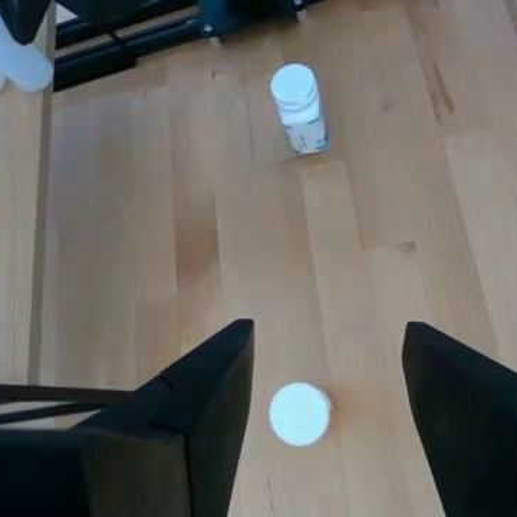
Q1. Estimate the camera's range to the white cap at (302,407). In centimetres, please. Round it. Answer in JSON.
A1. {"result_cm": 34}

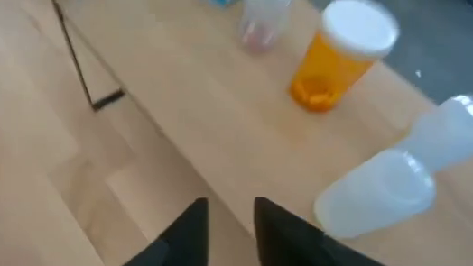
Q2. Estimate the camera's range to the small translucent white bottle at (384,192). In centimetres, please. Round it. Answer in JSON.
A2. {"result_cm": 13}

